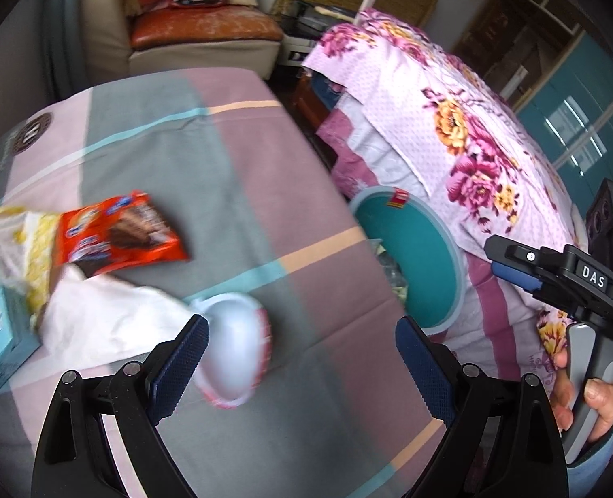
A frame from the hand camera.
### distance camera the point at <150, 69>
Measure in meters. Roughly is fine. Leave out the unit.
0.63

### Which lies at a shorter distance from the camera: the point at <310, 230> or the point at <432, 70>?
point at <310, 230>

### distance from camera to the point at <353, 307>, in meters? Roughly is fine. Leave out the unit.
0.20

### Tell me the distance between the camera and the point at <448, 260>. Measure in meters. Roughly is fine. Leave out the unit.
0.38

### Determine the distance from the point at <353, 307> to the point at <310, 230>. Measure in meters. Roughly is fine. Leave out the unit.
0.08

